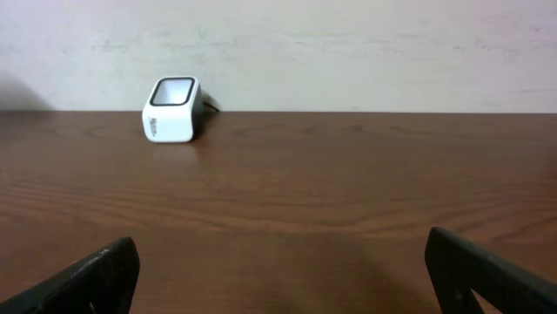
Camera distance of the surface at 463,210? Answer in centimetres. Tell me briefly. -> That's 33.7 centimeters.
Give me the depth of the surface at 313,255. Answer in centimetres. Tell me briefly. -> 29.0 centimeters.
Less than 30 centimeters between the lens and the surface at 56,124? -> no
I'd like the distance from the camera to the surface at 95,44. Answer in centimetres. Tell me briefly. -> I'd estimate 57.4 centimeters.
